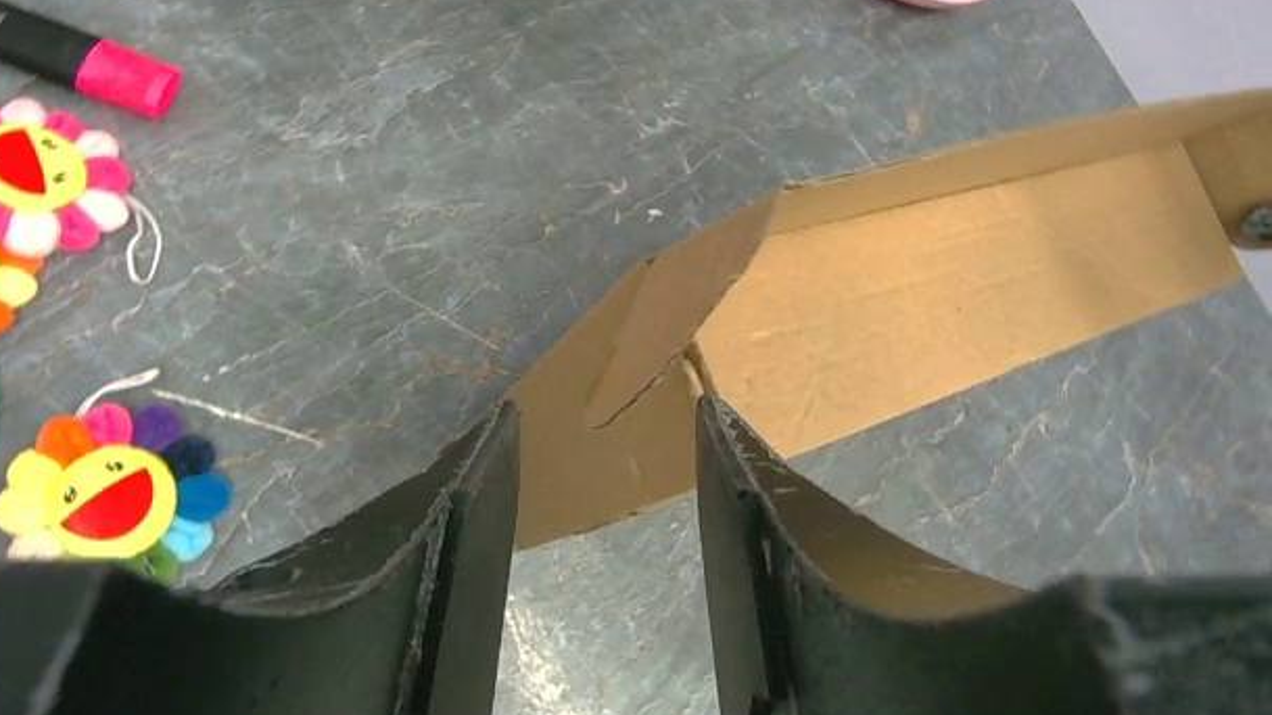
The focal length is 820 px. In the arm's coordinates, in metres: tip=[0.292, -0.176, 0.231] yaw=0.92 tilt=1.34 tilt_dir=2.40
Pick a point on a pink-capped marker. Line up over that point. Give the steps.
Pink-capped marker: pixel (61, 47)
Spot straight below the gripper: (421, 570)
Offset right in the picture ≈ -0.174 m
Offset up in the picture ≈ 0.201 m
Picture right, in the arm's axes = (cos(yaw), sin(yaw)) = (cos(0.92), sin(0.92)) = (0.606, 0.796)
Picture up, in the arm's axes = (-sin(yaw), cos(yaw)) = (-0.796, 0.606)
Move = offset right × picture right + offset up × picture up = -0.174 × (0.606, 0.796) + 0.201 × (-0.796, 0.606) = (-0.265, -0.017) m
New position = tip + move = (0.292, -0.176) + (-0.265, -0.017) = (0.027, -0.193) m
Length of the move = √((-0.265)² + (-0.017)²) = 0.266 m
Lined up before moving (within 0.02 m)? 0.266 ≥ 0.02, so no
